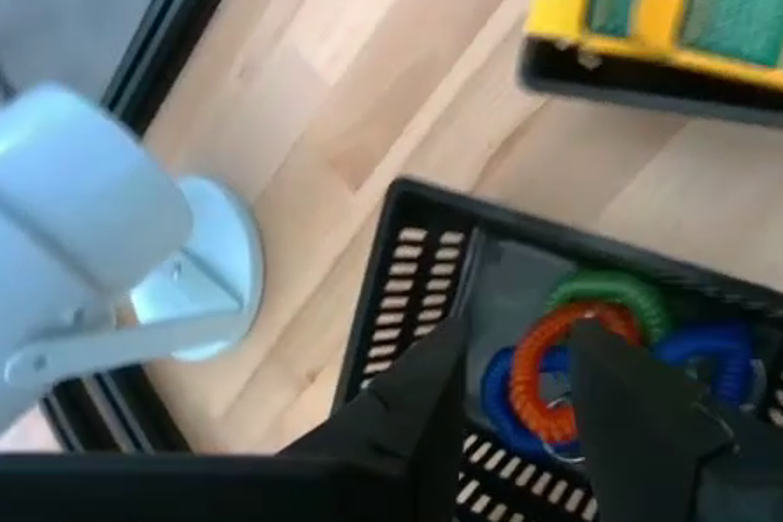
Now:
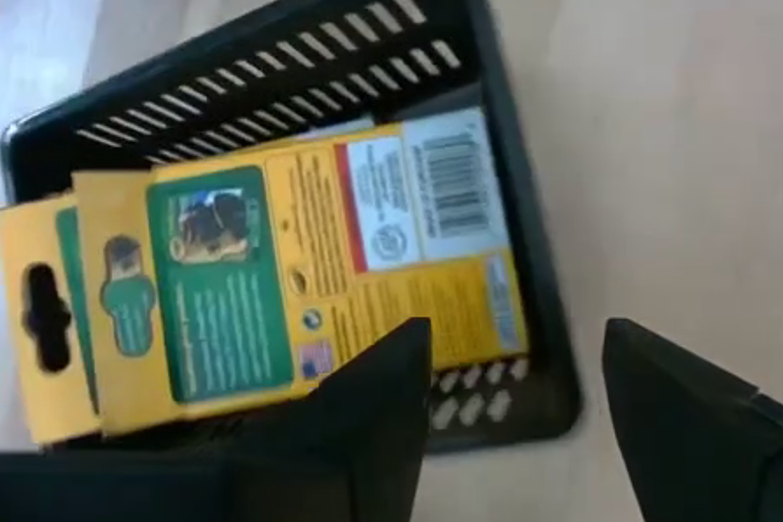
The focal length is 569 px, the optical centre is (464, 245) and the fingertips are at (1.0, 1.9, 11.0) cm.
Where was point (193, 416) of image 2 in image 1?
[673, 62]
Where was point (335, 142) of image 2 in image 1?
out of view
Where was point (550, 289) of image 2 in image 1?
out of view
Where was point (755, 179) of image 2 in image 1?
out of view
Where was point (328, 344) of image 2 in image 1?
out of view
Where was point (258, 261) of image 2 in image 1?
out of view
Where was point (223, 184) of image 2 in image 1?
out of view
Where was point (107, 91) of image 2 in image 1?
out of view
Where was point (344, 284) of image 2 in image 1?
out of view
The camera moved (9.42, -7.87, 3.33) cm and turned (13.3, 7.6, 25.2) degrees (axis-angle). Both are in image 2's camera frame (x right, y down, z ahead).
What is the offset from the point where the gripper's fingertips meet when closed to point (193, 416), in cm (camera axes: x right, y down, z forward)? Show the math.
Match in image 1: (673, 62)
Lens distortion: small
Without the rotation = (673, 62) rotated by (-13.3, -7.6, -25.2) degrees = (523, 151)
Disparity in x = 523 - 193 = 330 px
Pixels from centre = 523 - 464 = 59 px
Depth = (focal length × move right - pixels from centre × move ahead) / disparity = (569 × 9.42 - 59 × 3.33) / 330 = (5359.98 - 196.47) / 330 = 5163.51 / 330 = 15.6 cm
Right of the camera = (x - centre x) × depth / focal length = (193 - 464) × 15.6 / 569 = -7.4 cm
Down from the camera = (y - centre y) × depth / focal length = (416 - 245) × 15.6 / 569 = 4.7 cm
Offset = (right, down, depth) - fingertips = (-7.4, 4.7, 15.6) - (1.0, 1.9, 11.0) = (-8.4, 2.8, 4.6) cm
Would the fingertips close on that exact spot? no
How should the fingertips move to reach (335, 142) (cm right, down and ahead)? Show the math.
Match in image 1: out of view, so can't triangulate
Depth by eye ≈ 16.1 cm
Right of the camera = (x - centre x) × depth / focal length = (335 - 464) × 16.1 / 569 = -3.7 cm
Down from the camera = (y - centre y) × depth / focal length = (142 - 245) × 16.1 / 569 = -2.9 cm
Offset = (right, down, depth) - fingertips = (-3.7, -2.9, 16.1) - (1.0, 1.9, 11.0) = (-4.7, -4.8, 5.1) cm
Would the fingertips close on that exact spot? no
